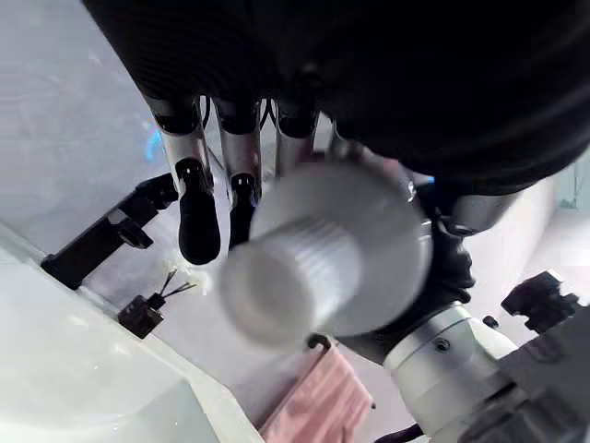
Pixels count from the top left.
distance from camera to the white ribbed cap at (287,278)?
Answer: 8.0 cm
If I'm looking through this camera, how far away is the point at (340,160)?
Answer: 12.3 cm
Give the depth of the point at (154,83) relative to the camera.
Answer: 7.7 cm
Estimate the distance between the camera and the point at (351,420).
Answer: 79.6 cm
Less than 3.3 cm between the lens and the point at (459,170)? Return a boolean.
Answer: False
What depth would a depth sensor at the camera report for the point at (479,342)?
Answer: 18.5 cm
